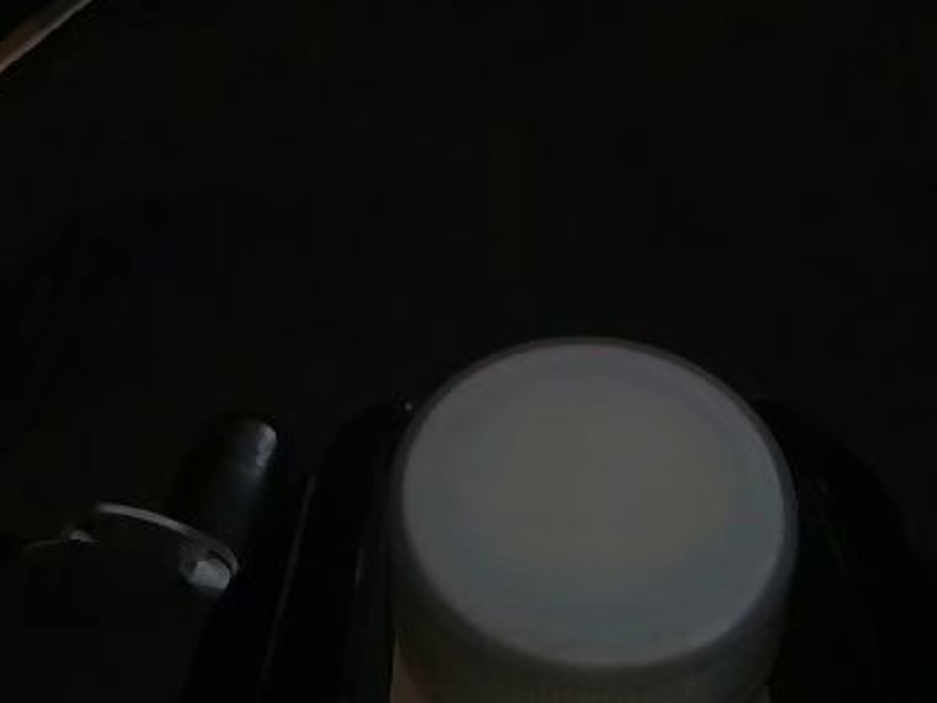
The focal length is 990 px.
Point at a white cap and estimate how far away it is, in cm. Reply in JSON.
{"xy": [596, 499], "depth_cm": 8.1}
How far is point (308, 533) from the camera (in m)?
0.081
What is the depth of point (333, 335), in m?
0.582
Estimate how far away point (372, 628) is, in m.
0.074
